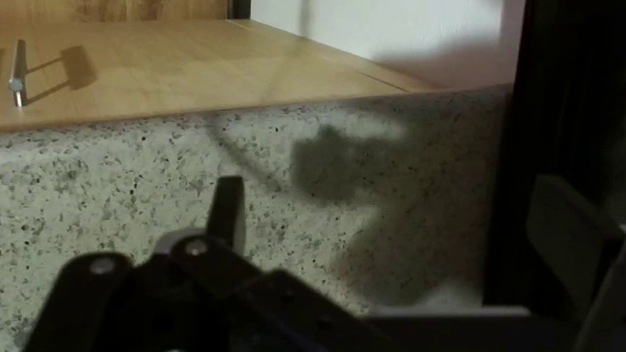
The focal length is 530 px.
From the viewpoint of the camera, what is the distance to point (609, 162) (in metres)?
0.364

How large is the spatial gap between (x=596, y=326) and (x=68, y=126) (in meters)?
0.283

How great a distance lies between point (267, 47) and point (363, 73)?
0.223 m

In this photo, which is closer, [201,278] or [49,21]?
[201,278]

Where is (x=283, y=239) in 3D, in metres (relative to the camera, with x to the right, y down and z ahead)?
(-0.022, 0.045, 0.378)

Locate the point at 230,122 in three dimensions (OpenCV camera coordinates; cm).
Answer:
(-5.2, -3.4, 32.8)

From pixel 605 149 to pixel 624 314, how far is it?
311 mm

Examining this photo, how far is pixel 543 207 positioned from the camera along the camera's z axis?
0.158 m

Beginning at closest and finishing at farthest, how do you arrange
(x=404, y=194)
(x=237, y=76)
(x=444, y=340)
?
(x=444, y=340)
(x=404, y=194)
(x=237, y=76)

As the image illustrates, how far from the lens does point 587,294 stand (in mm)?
136

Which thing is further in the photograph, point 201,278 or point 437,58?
point 437,58

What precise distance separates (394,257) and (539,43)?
19.4 centimetres

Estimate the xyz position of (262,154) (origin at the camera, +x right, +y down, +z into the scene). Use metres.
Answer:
(-0.033, -0.014, 0.344)

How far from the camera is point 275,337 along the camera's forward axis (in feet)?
0.281

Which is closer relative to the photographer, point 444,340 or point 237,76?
point 444,340

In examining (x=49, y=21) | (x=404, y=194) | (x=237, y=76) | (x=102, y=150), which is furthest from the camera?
(x=49, y=21)

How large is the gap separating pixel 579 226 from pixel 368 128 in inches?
9.54

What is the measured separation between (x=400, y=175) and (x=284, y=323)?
0.327 m

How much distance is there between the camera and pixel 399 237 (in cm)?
42.9

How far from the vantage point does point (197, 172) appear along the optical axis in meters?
0.326

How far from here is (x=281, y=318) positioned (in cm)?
8.7

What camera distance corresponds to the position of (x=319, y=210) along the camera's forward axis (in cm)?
38.4

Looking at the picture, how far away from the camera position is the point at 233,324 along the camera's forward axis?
9.6 centimetres
